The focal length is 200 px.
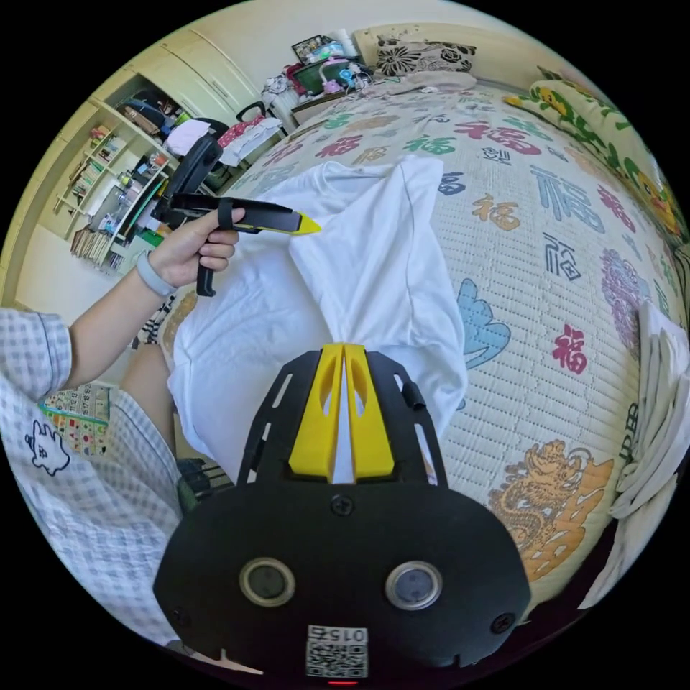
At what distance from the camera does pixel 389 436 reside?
68 mm

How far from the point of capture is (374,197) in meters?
0.221

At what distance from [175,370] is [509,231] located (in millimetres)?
557

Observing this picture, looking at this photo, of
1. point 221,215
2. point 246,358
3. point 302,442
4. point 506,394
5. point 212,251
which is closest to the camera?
point 302,442

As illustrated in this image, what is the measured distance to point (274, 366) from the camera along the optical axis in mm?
233

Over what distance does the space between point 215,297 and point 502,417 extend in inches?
17.74

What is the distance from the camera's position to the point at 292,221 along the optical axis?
0.674 ft

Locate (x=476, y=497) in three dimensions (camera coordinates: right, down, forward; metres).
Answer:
(0.114, 0.128, 0.127)

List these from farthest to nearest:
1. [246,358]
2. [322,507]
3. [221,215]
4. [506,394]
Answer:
[246,358]
[221,215]
[506,394]
[322,507]

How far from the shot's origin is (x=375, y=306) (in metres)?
0.185

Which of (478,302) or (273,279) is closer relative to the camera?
(478,302)

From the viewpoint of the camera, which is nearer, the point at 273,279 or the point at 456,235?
the point at 456,235

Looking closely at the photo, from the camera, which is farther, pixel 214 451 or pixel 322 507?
pixel 214 451

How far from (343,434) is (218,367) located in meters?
0.221

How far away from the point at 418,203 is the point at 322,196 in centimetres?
17.8

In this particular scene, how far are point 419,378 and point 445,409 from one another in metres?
0.036

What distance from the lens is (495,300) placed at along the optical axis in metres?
0.161

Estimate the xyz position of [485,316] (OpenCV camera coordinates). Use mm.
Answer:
(130, -32, 163)

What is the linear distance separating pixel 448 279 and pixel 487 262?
0.051 meters

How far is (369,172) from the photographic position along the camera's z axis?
0.264 metres

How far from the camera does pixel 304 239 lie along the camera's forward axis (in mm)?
223

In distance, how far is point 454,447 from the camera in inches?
5.82

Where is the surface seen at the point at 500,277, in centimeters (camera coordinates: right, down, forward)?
(15.5, -7.3, 16.2)
